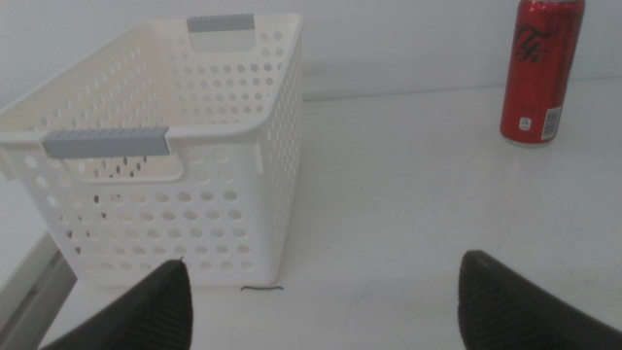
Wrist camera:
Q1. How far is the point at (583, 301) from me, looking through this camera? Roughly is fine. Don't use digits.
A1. thirty centimetres

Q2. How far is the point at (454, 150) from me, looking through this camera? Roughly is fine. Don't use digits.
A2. forty-eight centimetres

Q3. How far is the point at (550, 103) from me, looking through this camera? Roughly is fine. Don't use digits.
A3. forty-three centimetres

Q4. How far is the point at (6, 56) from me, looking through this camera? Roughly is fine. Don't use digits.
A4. sixty centimetres

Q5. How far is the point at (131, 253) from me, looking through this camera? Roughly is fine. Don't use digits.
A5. thirty-one centimetres

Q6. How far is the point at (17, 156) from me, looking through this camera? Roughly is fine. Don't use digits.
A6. twenty-five centimetres

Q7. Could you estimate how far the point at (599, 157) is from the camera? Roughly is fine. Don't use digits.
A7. forty-five centimetres

